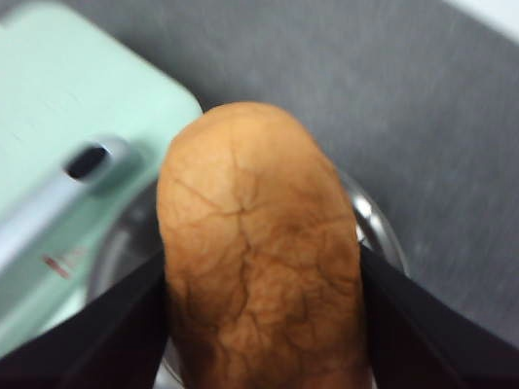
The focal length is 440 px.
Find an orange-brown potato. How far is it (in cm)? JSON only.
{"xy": [256, 216], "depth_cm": 9.2}
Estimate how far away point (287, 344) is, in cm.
8.8
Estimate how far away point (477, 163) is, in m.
0.415
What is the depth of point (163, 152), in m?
0.285
